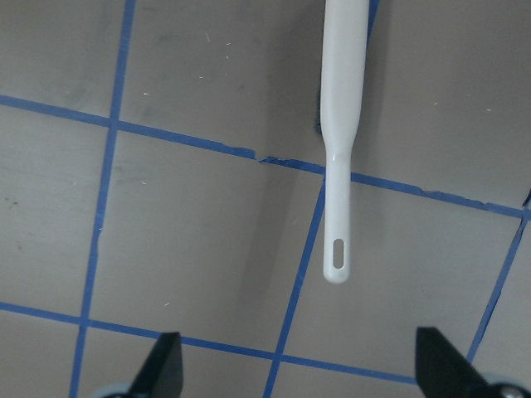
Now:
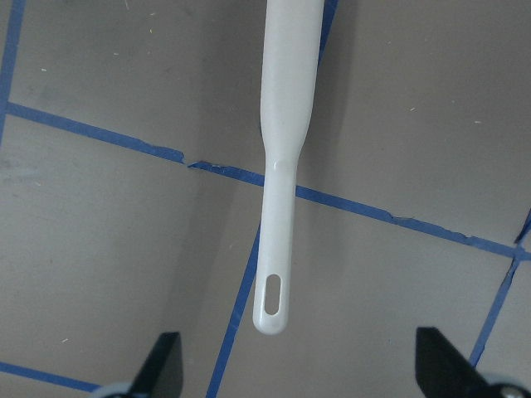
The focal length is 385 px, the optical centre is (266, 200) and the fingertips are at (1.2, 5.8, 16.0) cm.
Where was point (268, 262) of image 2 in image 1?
[333, 230]
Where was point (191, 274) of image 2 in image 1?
[263, 246]
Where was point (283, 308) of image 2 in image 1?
[346, 263]
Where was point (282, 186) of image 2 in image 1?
[340, 173]
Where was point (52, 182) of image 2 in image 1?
[154, 180]
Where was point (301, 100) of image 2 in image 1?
[353, 105]
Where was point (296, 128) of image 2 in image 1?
[350, 127]
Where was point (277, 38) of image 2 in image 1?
[333, 60]
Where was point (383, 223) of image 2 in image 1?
[415, 196]
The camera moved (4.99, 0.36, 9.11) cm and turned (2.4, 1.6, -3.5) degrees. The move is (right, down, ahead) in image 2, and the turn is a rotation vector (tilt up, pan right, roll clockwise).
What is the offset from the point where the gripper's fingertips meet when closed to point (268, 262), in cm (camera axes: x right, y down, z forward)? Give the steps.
Match in image 1: (333, 230)
Lens distortion: small
Without the rotation = (333, 230) rotated by (-2.4, -1.6, 3.5) degrees = (320, 250)
Shift in x = 320 - 268 = 52 px
Pixels from centre = 320 - 266 = 54 px
Depth = (focal length * move right - pixels from centre * move ahead) / shift = (385 * 4.99 - 54 * 9.11) / 52 = (1921.15 - 491.94) / 52 = 1429.21 / 52 = 27.5 cm
Right of the camera = (x - centre x) * depth / focal length = (268 - 266) * 27.5 / 385 = 0.1 cm
Down from the camera = (y - centre y) * depth / focal length = (262 - 200) * 27.5 / 385 = 4.4 cm
From the fingertips = (right, down, depth) - fingertips = (0.1, 4.4, 27.5) - (1.2, 5.8, 16.0) = (-1.1, -1.4, 11.5) cm
Would closing now pinch that exact spot? no
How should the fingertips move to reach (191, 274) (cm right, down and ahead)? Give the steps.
Match in image 1: (263, 246)
Lens distortion: small
Without the rotation = (263, 246) rotated by (-2.4, -1.6, 3.5) degrees = (249, 262)
Shift in x = 249 - 191 = 58 px
Pixels from centre = 249 - 266 = -17 px
Depth = (focal length * move right - pixels from centre * move ahead) / shift = (385 * 4.99 - (-17) * 9.11) / 58 = (1921.15 - (-154.87)) / 58 = 2076.02 / 58 = 35.8 cm
Right of the camera = (x - centre x) * depth / focal length = (191 - 266) * 35.8 / 385 = -7.0 cm
Down from the camera = (y - centre y) * depth / focal length = (274 - 200) * 35.8 / 385 = 6.9 cm
From the fingertips = (right, down, depth) - fingertips = (-7.0, 6.9, 35.8) - (1.2, 5.8, 16.0) = (-8.2, 1.1, 19.8) cm
Would closing now pinch that exact spot? no
